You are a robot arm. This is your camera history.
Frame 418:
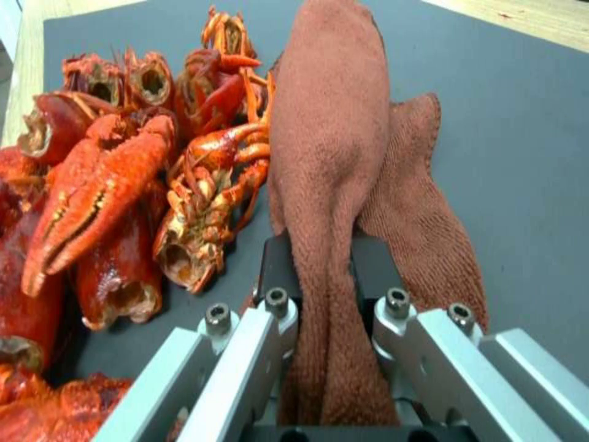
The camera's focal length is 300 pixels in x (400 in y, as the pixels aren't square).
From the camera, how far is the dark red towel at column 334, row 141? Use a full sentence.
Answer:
In this image, the depth of the dark red towel at column 334, row 141 is roughly 124 mm.
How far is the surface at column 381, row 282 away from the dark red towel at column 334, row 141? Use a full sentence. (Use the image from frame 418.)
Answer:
The estimated distance from the dark red towel at column 334, row 141 to the surface at column 381, row 282 is 49 mm.
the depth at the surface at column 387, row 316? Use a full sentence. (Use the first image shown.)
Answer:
The distance from the camera to the surface at column 387, row 316 is 89 mm.
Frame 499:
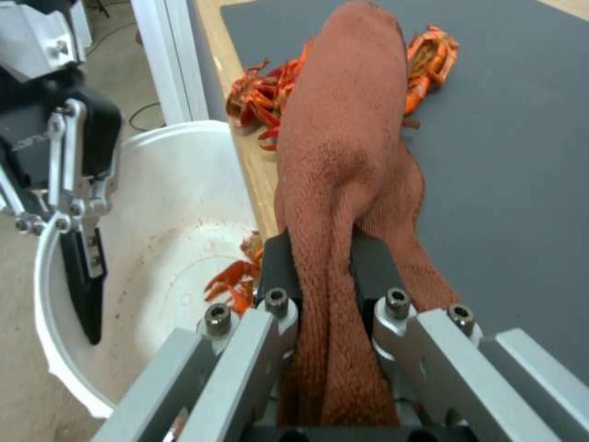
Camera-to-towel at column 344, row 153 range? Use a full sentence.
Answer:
The distance from the camera to the towel at column 344, row 153 is 119 mm.
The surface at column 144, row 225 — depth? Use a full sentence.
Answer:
Along the camera's viewing axis, the surface at column 144, row 225 is 273 mm out.
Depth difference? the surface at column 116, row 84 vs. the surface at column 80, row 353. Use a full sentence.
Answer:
The distance from the camera to the surface at column 116, row 84 minus the distance to the surface at column 80, row 353 comes out to 1803 mm.
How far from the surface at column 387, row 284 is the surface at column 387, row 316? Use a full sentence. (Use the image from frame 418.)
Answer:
The real-world distance between the surface at column 387, row 316 and the surface at column 387, row 284 is approximately 11 mm.
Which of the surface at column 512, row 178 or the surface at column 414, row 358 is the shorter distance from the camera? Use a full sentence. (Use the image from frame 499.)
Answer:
The nearer to the camera, of the surface at column 512, row 178 and the surface at column 414, row 358, is the surface at column 414, row 358.
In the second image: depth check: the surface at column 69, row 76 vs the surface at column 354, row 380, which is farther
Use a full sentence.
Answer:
Of the two, the surface at column 69, row 76 and the surface at column 354, row 380, the farther is the surface at column 69, row 76.
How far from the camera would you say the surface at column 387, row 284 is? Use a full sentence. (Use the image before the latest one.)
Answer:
The estimated depth of the surface at column 387, row 284 from the camera is 98 mm.
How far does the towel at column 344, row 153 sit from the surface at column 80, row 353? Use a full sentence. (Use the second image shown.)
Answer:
The surface at column 80, row 353 and the towel at column 344, row 153 are 190 mm apart.
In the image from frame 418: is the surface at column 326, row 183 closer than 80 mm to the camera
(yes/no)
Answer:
no
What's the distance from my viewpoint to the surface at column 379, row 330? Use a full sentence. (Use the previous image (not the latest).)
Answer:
The distance between the lens and the surface at column 379, row 330 is 89 mm.
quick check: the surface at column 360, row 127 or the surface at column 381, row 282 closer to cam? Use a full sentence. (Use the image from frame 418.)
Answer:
Depth-wise, of the surface at column 360, row 127 and the surface at column 381, row 282, the nearer is the surface at column 381, row 282.
